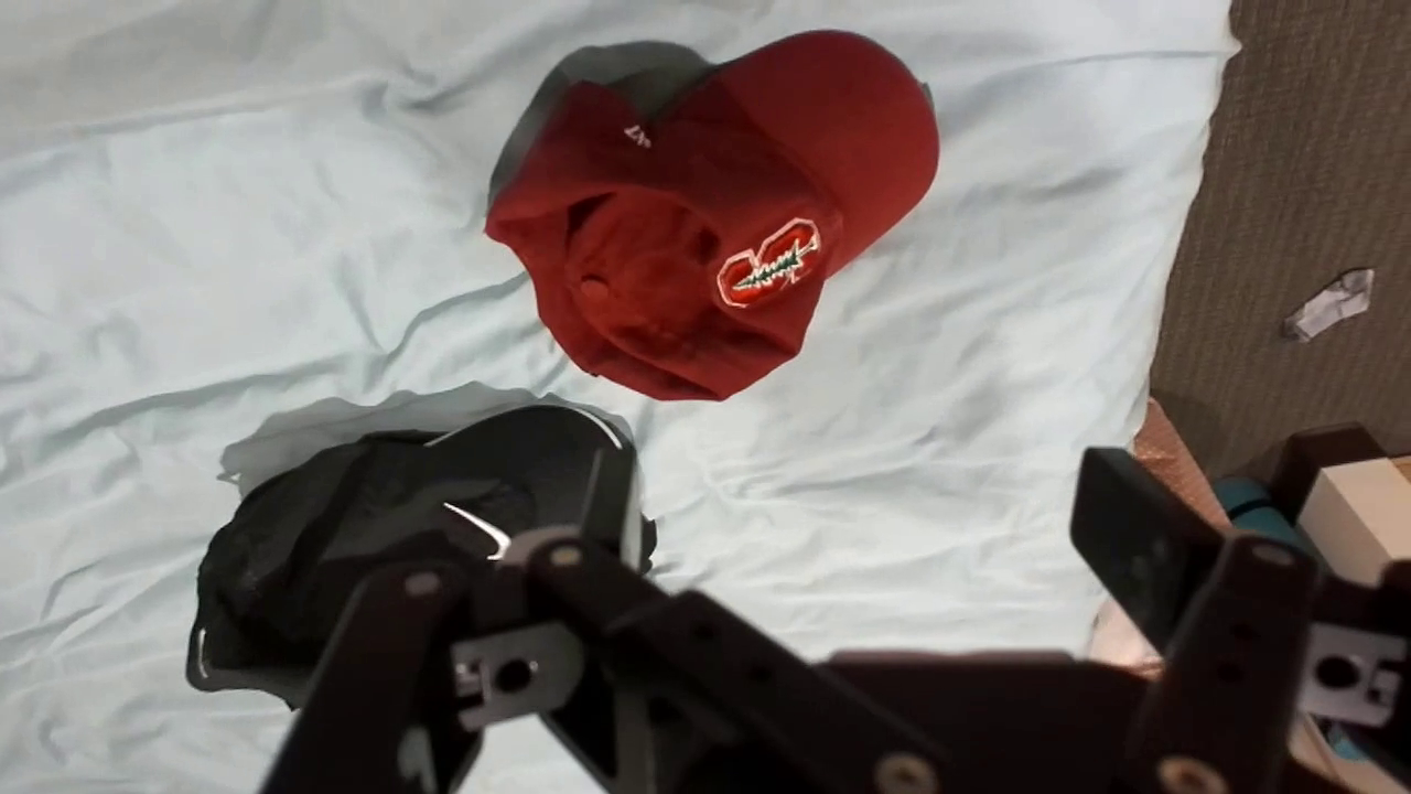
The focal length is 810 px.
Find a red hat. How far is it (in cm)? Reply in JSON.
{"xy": [678, 218], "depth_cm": 37.8}
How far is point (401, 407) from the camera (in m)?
0.55
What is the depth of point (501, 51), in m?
0.38
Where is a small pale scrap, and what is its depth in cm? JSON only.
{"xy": [1345, 299], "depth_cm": 155.7}
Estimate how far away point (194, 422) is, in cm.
54.9
